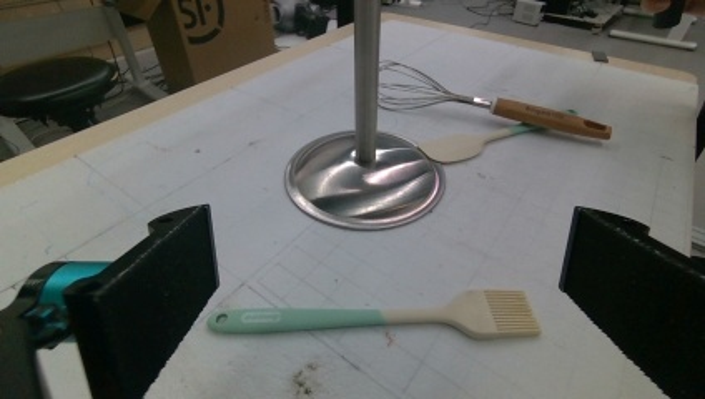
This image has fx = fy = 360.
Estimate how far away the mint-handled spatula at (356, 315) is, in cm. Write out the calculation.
Actual size ≈ 20.1 cm
Edge pixels: (211, 315), (532, 315)
Apparent size = 532 - 211 = 321 px
Distance = focal length × actual size / apparent size = 360 × 20.1 / 321 = 22.5 cm
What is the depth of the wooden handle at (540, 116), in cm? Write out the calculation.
Actual size ≈ 11.9 cm
Edge pixels: (493, 105), (610, 133)
Apparent size = √((610 - 493)² + (133 - 105)²) = 120 px
Distance = focal length × actual size / apparent size = 360 × 11.9 / 120 = 35.7 cm
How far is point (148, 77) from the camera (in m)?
1.980
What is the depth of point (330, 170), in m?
0.334
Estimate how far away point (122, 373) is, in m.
0.061
